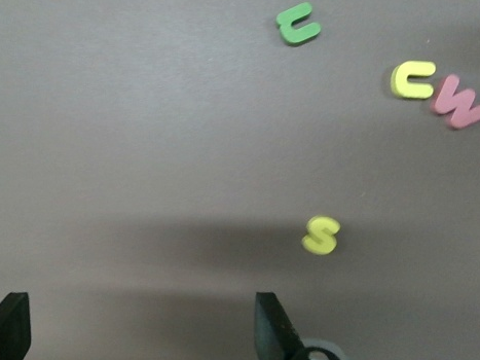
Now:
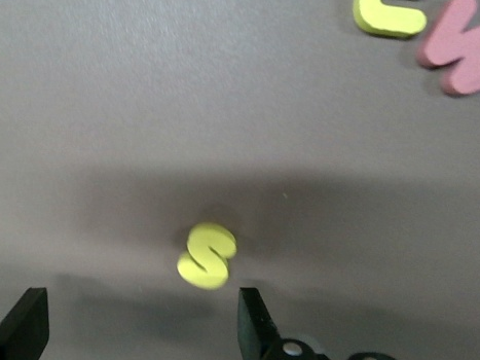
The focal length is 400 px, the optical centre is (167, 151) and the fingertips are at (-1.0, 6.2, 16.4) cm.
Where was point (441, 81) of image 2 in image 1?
[446, 122]
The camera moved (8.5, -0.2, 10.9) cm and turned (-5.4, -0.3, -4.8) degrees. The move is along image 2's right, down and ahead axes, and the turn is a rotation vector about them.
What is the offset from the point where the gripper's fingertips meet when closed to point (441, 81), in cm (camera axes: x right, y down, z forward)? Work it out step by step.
Match in image 1: (446, 122)
Lens distortion: small
Without the rotation = (446, 122) rotated by (5.4, 0.3, 4.8) degrees = (455, 108)
Disparity in y = 108 - 81 = 27 px
Pixels from centre = 108 - 151 = -43 px
Depth = (focal length · move down - pixels from centre · move ahead) / disparity = (400 · (-0.2) - (-43) · 10.9) / 27 = (-80 - (-468.7)) / 27 = 388.7 / 27 = 14.4 cm
Right of the camera = (x - centre x) · depth / focal length = (441 - 167) · 14.4 / 400 = 9.9 cm
Down from the camera = (y - centre y) · depth / focal length = (81 - 151) · 14.4 / 400 = -2.5 cm
Offset = (right, down, depth) - fingertips = (9.9, -2.5, 14.4) - (-1.0, 6.2, 16.4) = (10.9, -8.7, -2.0) cm
Between the fingers? no
